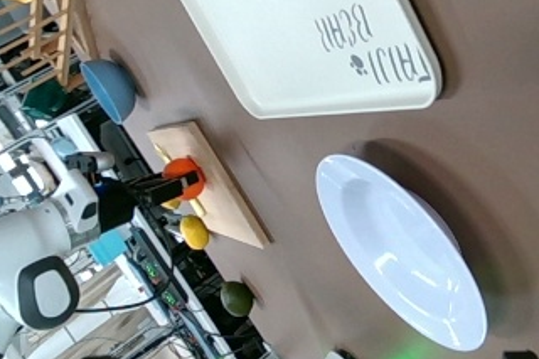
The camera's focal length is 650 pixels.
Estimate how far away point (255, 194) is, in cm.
98.9
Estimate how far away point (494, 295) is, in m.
0.571
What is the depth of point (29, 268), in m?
0.780
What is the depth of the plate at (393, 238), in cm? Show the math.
Real size: about 21.5 cm
Opposite edges: (318, 165), (486, 333)
Size in pixels = sqrt((486 - 318)^2 + (333 - 165)^2) = 238 px
Distance = focal length * real size / size in pixels = 650 * 21.5 / 238 = 58.7 cm
